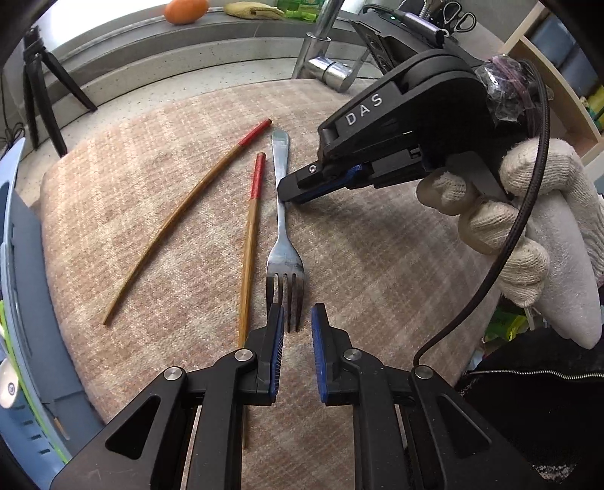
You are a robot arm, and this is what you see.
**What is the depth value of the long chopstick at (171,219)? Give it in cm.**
14.4 cm or so.

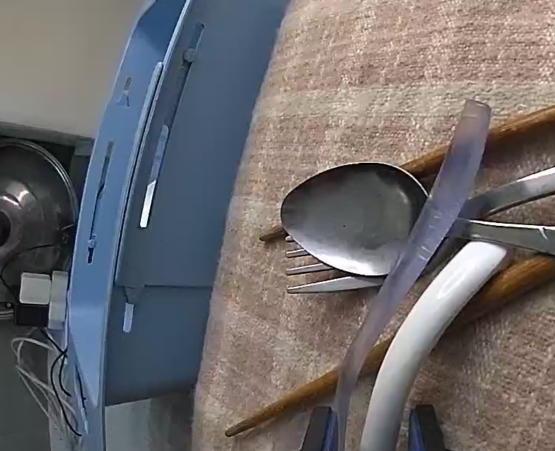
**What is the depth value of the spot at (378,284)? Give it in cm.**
12.8 cm or so.

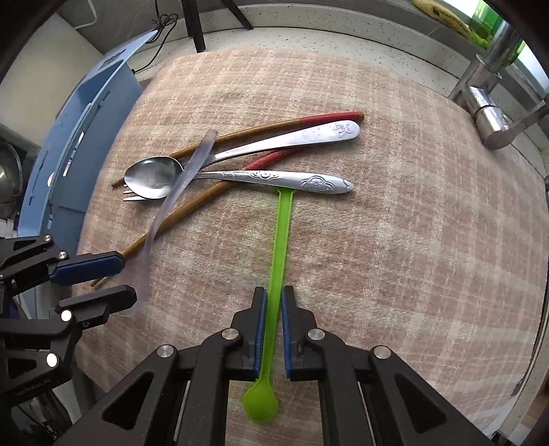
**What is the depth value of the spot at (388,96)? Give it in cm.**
12.8 cm or so.

